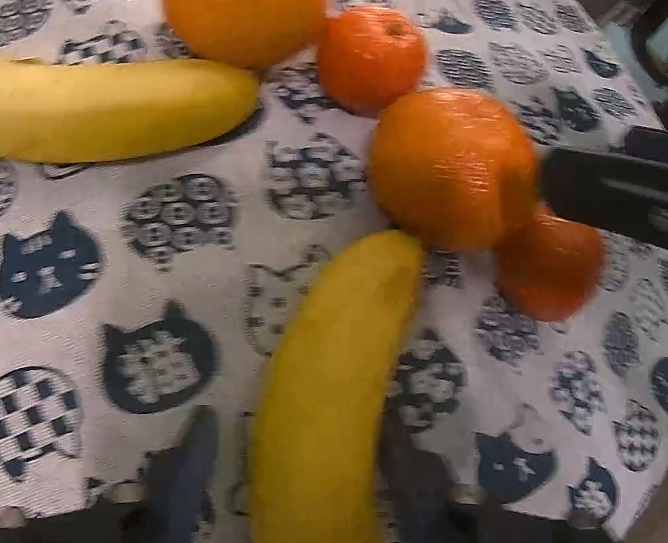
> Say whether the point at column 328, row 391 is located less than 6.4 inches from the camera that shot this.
Yes.
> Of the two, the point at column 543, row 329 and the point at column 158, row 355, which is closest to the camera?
The point at column 158, row 355.
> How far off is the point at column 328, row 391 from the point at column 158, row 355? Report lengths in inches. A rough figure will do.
Around 2 inches.
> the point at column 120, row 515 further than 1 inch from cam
Yes.
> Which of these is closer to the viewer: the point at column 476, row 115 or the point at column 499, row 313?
The point at column 476, row 115.
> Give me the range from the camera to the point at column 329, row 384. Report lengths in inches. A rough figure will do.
Around 4 inches.
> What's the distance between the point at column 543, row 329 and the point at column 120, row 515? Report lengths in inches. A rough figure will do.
Around 7 inches.
